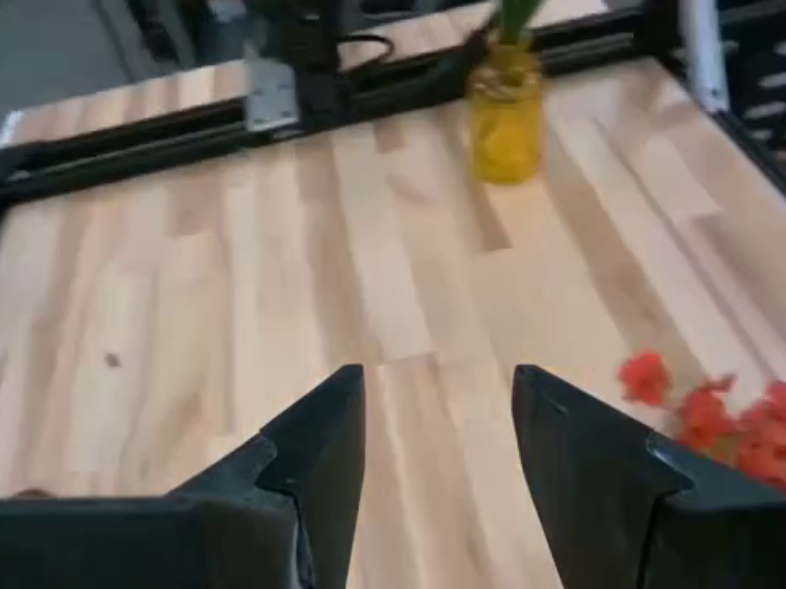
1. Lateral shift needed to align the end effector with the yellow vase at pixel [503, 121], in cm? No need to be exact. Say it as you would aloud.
eight centimetres right
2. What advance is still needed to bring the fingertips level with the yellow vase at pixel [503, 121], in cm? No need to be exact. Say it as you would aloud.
thirty-eight centimetres
